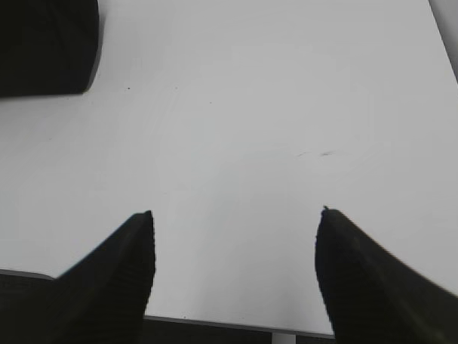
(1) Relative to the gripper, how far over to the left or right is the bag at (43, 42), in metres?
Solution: Left 0.19 m.
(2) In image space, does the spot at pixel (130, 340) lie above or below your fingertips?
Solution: Below.
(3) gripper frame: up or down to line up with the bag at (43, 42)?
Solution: Up.
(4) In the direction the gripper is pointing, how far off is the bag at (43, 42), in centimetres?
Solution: 31 cm.
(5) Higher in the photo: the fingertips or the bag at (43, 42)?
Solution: The bag at (43, 42).
